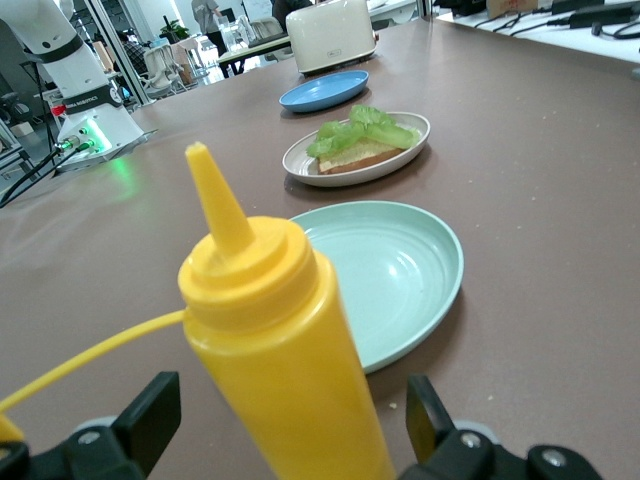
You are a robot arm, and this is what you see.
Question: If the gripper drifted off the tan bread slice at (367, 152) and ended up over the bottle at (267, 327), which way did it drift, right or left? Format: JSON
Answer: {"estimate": "left"}

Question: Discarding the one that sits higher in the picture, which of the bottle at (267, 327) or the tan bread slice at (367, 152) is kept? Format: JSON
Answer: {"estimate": "the bottle"}

